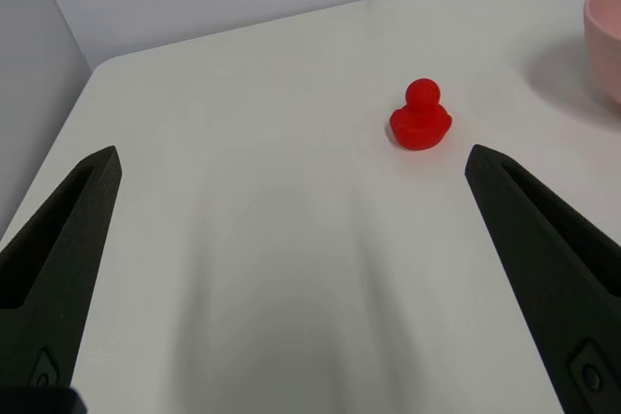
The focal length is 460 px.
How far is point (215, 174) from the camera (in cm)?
38.7
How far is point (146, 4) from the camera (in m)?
0.603
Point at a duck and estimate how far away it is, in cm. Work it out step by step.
Location: (419, 116)
Edges: (404, 148), (439, 88)
Span in the image = √((439 − 404)² + (148 − 88)²) = 69 px
Actual span ≈ 4.9 cm
Distance from the camera = focal length × actual span ÷ span in the image = 460 × 4.9 ÷ 69 = 32.7 cm
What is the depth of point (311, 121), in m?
0.413
